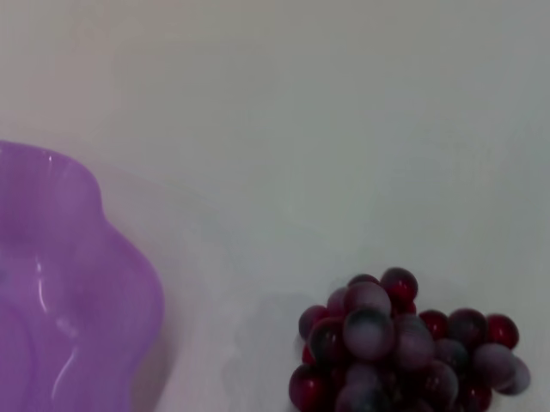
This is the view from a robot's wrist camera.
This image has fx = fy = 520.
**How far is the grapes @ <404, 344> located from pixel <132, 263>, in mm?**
Looks like 123 mm.

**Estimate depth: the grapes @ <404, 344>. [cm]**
It's 19.6 cm away.

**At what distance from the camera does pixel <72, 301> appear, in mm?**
It's 239 mm away.

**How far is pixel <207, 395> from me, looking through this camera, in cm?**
That's 24.2 cm.

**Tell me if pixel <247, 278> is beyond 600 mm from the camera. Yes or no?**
no

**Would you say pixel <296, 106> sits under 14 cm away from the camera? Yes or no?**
no

